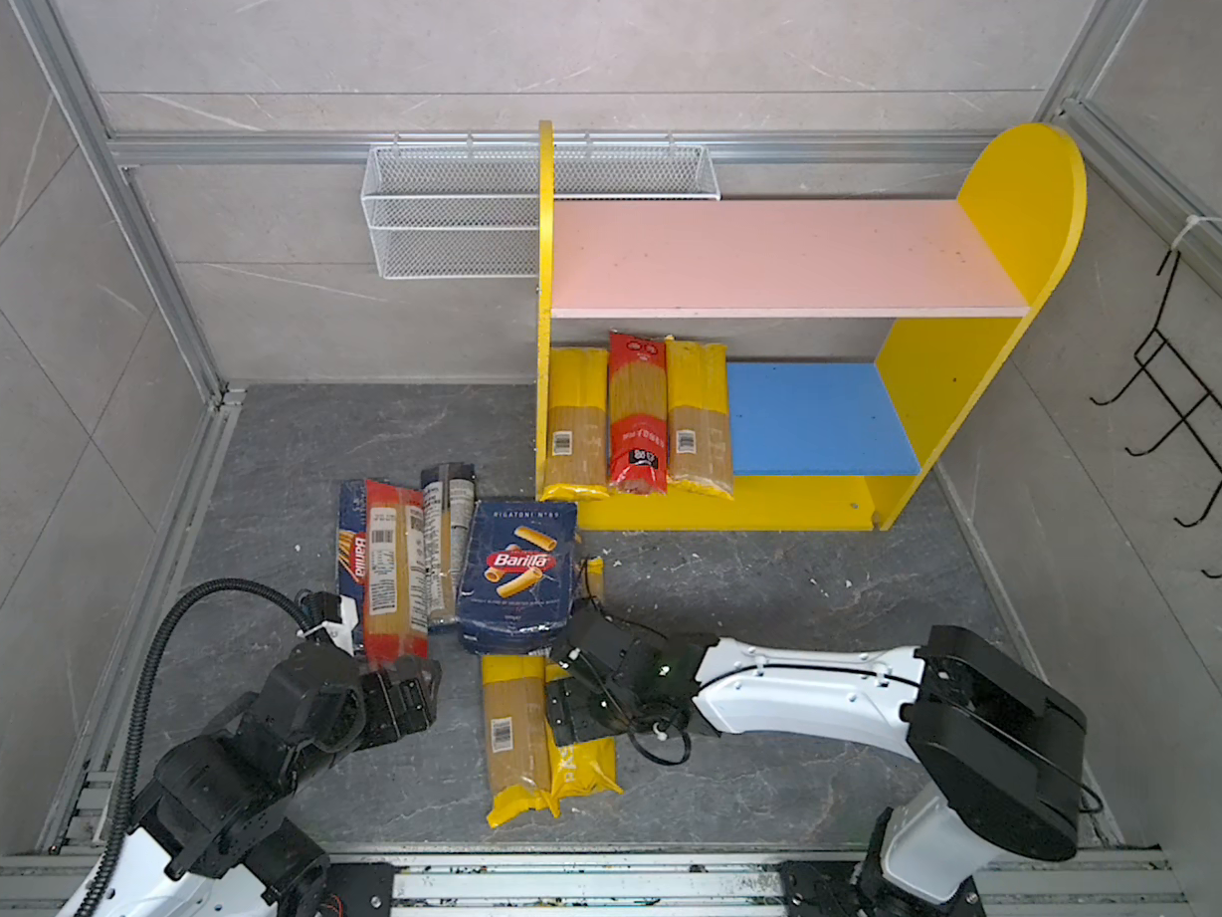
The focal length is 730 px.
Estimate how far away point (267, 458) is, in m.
1.135
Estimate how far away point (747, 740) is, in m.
0.860
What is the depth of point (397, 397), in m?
1.212
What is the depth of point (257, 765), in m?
0.546
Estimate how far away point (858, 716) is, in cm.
49.8
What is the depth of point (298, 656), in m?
0.553
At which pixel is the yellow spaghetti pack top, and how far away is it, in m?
(577, 382), 0.997 m
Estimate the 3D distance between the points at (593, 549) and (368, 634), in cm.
33.0
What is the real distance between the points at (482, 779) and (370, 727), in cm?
23.0
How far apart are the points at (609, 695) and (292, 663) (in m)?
0.288
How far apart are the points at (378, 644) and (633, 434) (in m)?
0.406
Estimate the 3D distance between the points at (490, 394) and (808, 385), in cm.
49.9
